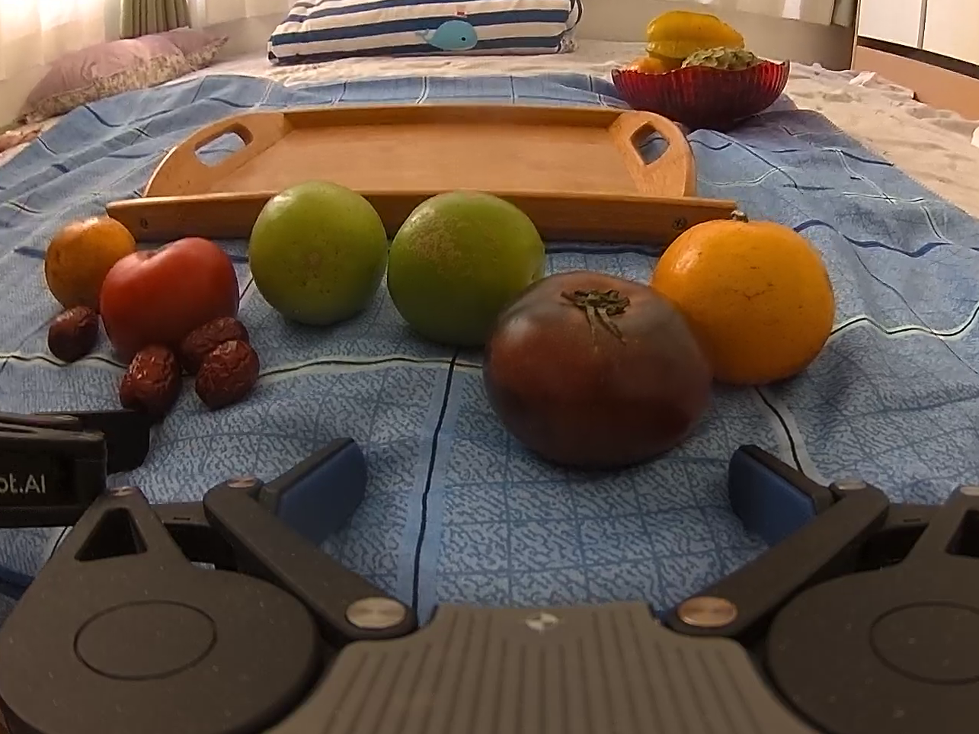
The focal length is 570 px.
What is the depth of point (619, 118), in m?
0.49
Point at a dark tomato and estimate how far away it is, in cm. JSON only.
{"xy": [596, 380], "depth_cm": 14.1}
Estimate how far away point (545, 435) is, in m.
0.15
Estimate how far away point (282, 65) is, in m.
1.14
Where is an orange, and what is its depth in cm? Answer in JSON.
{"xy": [745, 300], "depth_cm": 16.9}
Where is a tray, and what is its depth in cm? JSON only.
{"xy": [429, 163], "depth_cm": 39.0}
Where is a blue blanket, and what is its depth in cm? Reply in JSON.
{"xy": [894, 376], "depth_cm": 17.9}
